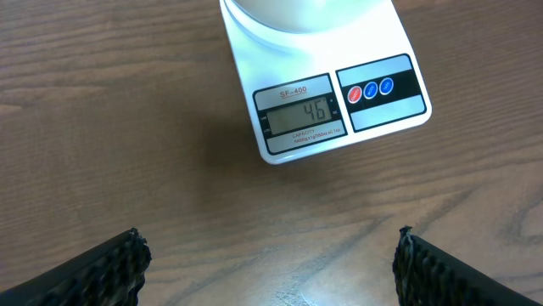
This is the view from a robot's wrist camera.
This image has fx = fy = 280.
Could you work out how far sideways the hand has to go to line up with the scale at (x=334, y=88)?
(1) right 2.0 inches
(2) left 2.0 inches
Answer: 1
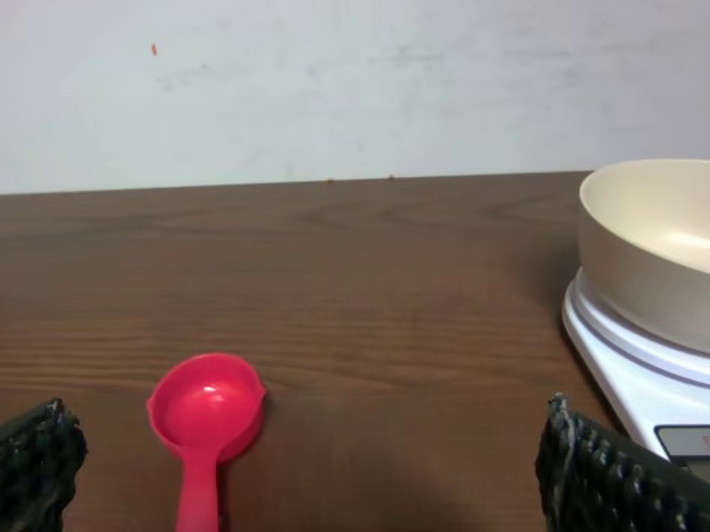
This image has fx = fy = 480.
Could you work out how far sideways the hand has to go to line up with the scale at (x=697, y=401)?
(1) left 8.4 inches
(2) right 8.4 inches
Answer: 2
